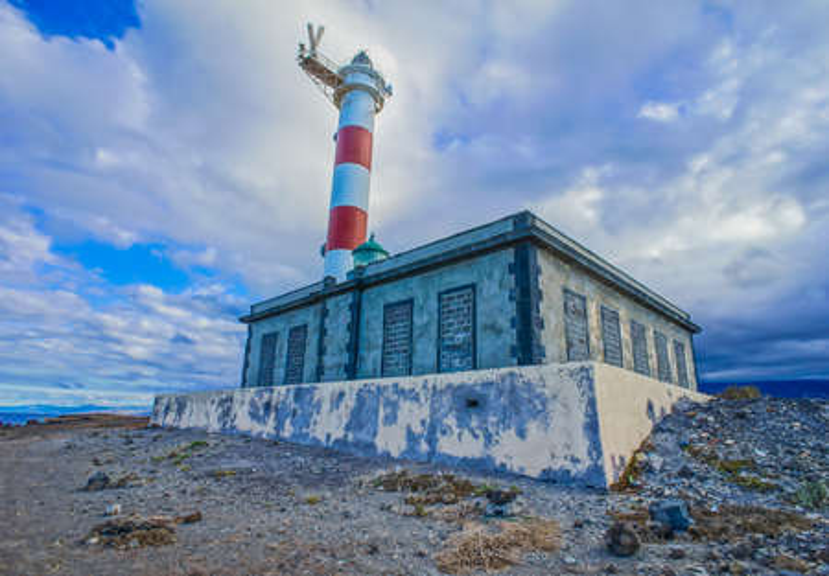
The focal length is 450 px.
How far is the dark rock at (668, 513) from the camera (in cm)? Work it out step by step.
Opposite edges: (650, 515), (690, 515)
Real size ≈ 30.9 cm
Apparent size = 690 - 650 = 40 px
Depth = focal length * real size / apparent size = 450 * 30.9 / 40 = 347.6 cm
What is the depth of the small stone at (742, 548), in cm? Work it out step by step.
Opposite edges: (726, 550), (756, 550)
Real size ≈ 19.8 cm
Apparent size = 756 - 726 = 30 px
Depth = focal length * real size / apparent size = 450 * 19.8 / 30 = 297.0 cm
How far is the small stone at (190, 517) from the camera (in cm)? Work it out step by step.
Opposite edges: (175, 522), (202, 514)
Real size ≈ 25.3 cm
Apparent size = sqrt((202 - 175)^2 + (522 - 514)^2) = 28 px
Depth = focal length * real size / apparent size = 450 * 25.3 / 28 = 406.6 cm
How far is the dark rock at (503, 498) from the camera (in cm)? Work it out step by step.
Opposite edges: (485, 496), (517, 496)
Real size ≈ 29.2 cm
Apparent size = 517 - 485 = 32 px
Depth = focal length * real size / apparent size = 450 * 29.2 / 32 = 410.6 cm
